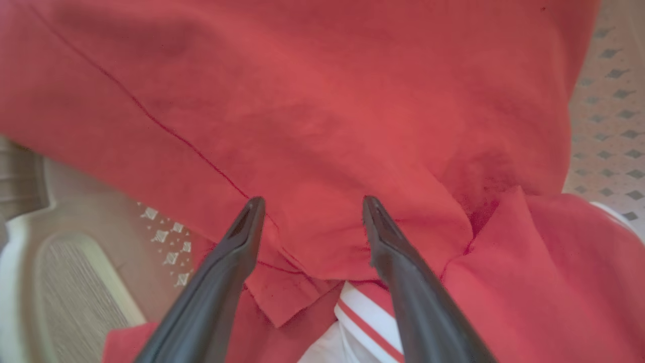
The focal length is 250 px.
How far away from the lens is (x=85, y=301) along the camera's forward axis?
0.22 meters

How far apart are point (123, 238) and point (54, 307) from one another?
99 mm

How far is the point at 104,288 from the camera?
218 millimetres

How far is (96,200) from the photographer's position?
8.31 inches

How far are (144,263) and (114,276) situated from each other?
3.0 centimetres

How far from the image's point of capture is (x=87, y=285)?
21.6 centimetres

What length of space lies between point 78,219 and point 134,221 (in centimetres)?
4.9

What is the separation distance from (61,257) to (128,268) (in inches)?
2.46

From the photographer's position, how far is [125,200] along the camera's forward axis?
0.21 meters

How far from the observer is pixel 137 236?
0.22 meters

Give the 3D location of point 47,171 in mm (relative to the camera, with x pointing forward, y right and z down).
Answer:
(207, -241, -2)

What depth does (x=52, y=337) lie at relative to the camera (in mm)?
218

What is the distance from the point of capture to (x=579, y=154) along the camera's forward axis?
241 mm

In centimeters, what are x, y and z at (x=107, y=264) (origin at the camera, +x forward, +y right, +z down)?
(21.6, -19.2, 8.2)

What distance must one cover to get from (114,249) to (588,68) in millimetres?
491

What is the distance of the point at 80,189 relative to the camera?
0.21 metres

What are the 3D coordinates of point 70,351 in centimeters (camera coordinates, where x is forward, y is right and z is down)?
(22.0, -24.0, 17.2)
